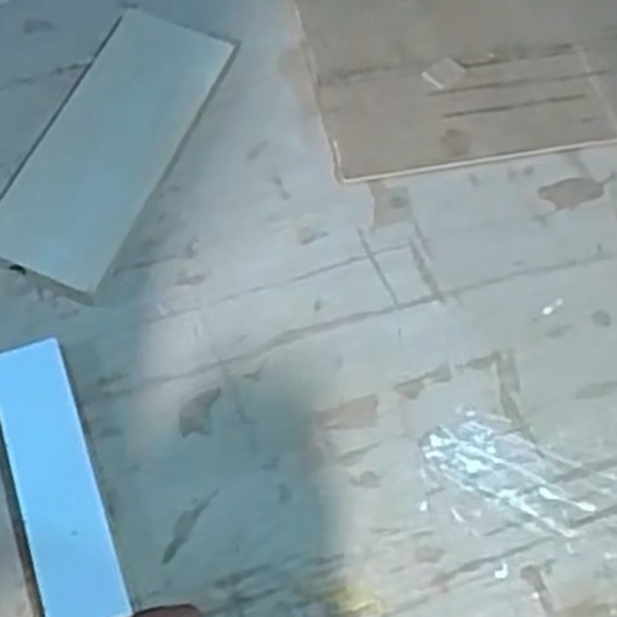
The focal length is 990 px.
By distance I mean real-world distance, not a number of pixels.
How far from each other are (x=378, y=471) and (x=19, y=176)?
1.063 feet

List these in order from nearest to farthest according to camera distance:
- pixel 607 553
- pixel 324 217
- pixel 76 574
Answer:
1. pixel 76 574
2. pixel 607 553
3. pixel 324 217

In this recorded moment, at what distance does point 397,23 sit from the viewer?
2.631 feet

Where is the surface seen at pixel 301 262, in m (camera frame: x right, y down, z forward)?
(-0.007, -0.034, 0.711)

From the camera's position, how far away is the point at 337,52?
78.8 cm

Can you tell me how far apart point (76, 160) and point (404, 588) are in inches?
14.49

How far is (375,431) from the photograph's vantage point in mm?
661

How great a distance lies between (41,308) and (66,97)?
179mm

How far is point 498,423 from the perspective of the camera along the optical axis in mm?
676

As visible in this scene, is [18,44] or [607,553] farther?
[18,44]

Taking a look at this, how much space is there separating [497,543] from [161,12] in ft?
1.537

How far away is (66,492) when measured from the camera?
606 mm

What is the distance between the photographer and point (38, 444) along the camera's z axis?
2.036 feet

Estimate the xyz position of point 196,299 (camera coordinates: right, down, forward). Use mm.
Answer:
(-78, -7, 687)

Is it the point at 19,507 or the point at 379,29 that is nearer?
the point at 19,507

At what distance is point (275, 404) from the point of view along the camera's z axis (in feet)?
2.163

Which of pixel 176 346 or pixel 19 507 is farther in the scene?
pixel 176 346

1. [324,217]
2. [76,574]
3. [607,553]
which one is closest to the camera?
[76,574]

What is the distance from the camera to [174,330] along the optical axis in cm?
67.7

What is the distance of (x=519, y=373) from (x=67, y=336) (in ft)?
0.992

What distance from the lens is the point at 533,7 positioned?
2.733 feet

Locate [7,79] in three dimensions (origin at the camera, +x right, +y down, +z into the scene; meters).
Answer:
(-0.236, -0.179, 0.744)

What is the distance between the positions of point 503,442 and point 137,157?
321mm
